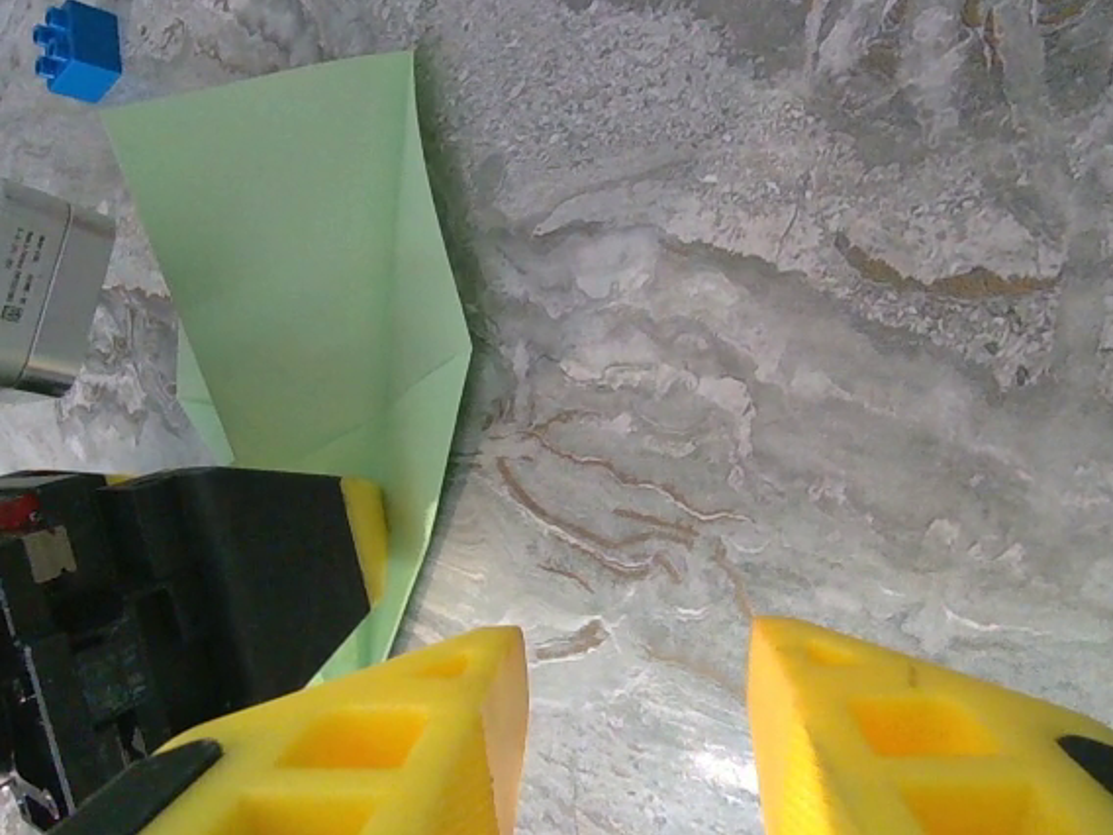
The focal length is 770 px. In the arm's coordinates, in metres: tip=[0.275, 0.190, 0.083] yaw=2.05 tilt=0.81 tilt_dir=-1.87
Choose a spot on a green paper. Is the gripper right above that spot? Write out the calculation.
Green paper: at (281, 187)
Going straight down, the gripper lands at: (850, 575)
Error right in the picture: about -0.164 m
Error up in the picture: about 0.107 m
Picture right, in the arm's axes = (cos(yaw), sin(yaw)) = (cos(2.05), sin(2.05)) = (-0.461, 0.887)
Picture up, in the arm's axes = (-sin(yaw), cos(yaw)) = (-0.887, -0.461)
Move = error right * picture right + error up * picture up = -0.164 * (-0.461, 0.887) + 0.107 * (-0.887, -0.461) = (-0.019, -0.195) m
New position = tip + move = (0.275, 0.190) + (-0.019, -0.195) = (0.256, -0.005) m
Length of the move = sqrt((-0.019)^2 + (-0.195)^2) = 0.196 m
Lined up (within 0.02 m)? 0.196 >= 0.02, so no
